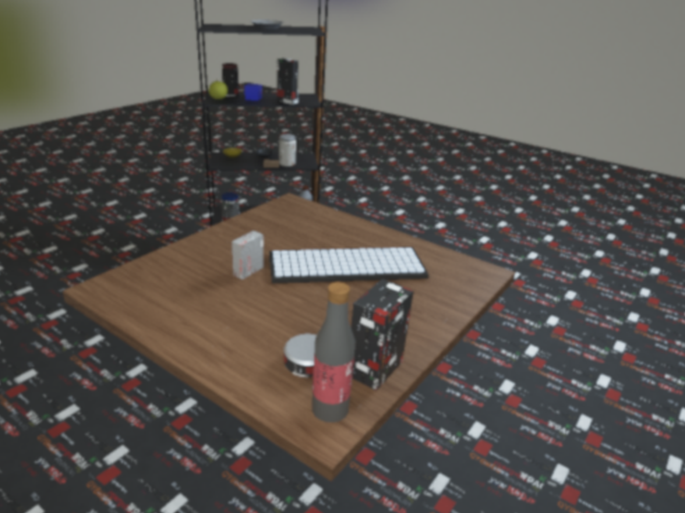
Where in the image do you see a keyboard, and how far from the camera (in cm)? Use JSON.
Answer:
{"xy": [345, 265], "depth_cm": 122.6}

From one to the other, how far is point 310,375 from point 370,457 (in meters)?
1.015

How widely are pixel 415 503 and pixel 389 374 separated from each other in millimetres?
927

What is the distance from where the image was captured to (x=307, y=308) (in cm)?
109.3

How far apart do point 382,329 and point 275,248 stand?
1.785 feet

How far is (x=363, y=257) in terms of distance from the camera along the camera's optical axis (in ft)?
4.153

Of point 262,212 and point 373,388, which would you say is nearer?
point 373,388

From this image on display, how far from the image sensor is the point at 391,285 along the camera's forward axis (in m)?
0.901

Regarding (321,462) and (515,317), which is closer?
(321,462)

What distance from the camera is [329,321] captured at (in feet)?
2.469

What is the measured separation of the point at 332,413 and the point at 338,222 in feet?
2.396

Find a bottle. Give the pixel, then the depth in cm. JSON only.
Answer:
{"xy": [334, 358], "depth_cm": 76.3}

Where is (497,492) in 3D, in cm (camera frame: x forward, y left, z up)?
(170.7, -49.5, -75.8)

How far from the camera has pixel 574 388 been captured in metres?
2.174

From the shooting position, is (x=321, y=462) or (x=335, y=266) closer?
(x=321, y=462)

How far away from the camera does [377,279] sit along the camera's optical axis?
47.48 inches

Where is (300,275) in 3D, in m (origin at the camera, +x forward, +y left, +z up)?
(1.181, 0.094, -0.042)

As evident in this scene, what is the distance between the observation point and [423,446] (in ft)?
6.065

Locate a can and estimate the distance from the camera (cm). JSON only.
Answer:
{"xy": [300, 354], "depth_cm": 91.0}

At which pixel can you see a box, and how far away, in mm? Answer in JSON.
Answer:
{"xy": [380, 332], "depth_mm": 840}

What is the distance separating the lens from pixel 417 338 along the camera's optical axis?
1.033 m
